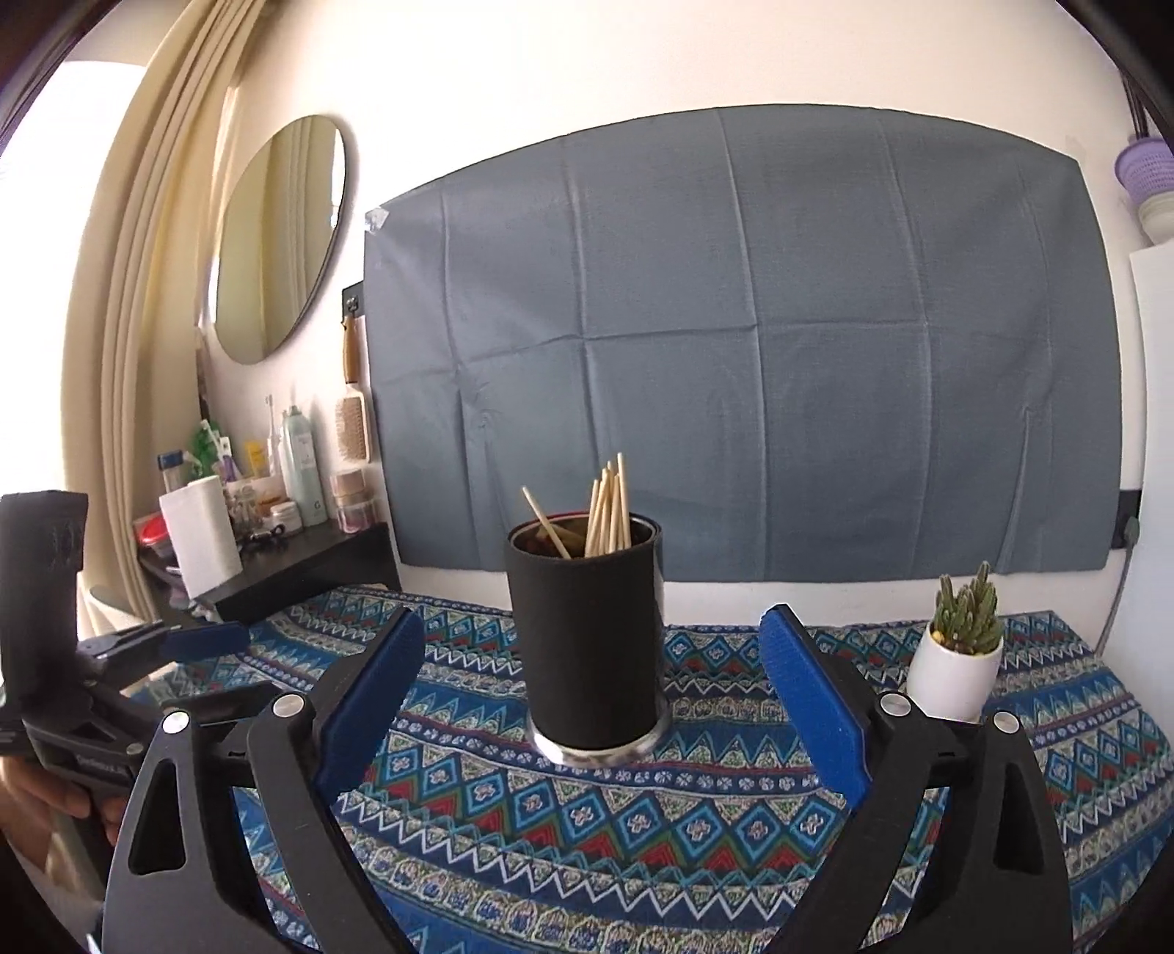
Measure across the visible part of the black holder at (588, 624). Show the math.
True size ~ 9.8 cm
Edges: (517, 647), (662, 637)
Size in pixels = sqrt((662 - 517)**2 + (647 - 637)**2) = 145 px
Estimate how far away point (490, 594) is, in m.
0.667
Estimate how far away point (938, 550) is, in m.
0.427
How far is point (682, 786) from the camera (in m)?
0.248
